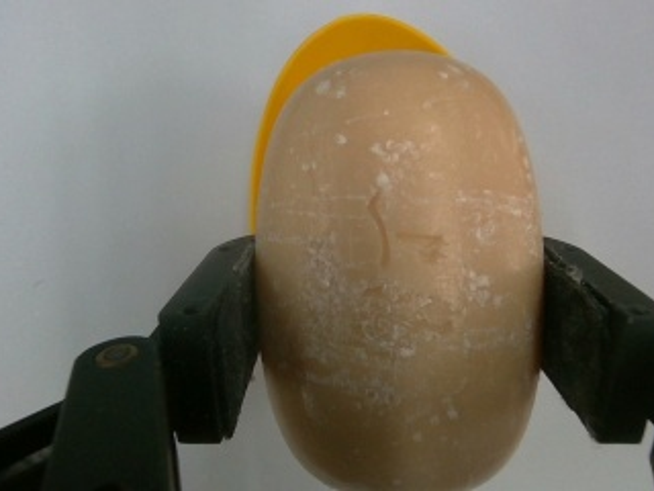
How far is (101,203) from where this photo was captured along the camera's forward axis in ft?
0.562

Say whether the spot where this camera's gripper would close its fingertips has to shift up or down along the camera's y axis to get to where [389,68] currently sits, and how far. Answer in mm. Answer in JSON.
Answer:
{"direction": "up", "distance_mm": 37}

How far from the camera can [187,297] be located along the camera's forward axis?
7.2cm

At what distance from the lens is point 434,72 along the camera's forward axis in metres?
0.076

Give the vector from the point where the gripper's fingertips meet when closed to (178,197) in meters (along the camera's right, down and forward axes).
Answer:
(-0.072, -0.024, 0.059)

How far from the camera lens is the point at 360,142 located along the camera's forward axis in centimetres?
7.1

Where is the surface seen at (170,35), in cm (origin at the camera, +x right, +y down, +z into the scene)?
(-5.9, -8.0, 17.3)

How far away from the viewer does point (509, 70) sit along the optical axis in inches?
6.67

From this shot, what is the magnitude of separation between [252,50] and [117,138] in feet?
0.200

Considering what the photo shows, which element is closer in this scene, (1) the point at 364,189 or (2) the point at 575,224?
(1) the point at 364,189

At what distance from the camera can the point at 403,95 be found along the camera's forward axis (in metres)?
0.072

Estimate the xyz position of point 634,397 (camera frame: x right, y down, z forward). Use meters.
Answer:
(0.048, 0.024, 0.066)

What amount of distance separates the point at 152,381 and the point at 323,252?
31mm

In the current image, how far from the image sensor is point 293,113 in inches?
3.10

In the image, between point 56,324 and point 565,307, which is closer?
point 565,307

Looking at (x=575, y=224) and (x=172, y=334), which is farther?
(x=575, y=224)

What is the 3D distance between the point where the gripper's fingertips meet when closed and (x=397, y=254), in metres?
0.043

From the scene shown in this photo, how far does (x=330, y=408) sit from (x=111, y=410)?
3.4 centimetres

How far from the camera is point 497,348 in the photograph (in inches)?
2.86

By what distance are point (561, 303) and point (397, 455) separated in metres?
0.039

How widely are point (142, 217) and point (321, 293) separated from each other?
0.120m

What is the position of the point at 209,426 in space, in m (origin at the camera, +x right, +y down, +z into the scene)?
(-0.018, 0.028, 0.071)

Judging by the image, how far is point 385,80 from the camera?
74 mm

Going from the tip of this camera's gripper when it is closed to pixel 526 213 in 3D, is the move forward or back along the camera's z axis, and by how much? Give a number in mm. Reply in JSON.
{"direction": "back", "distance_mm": 36}
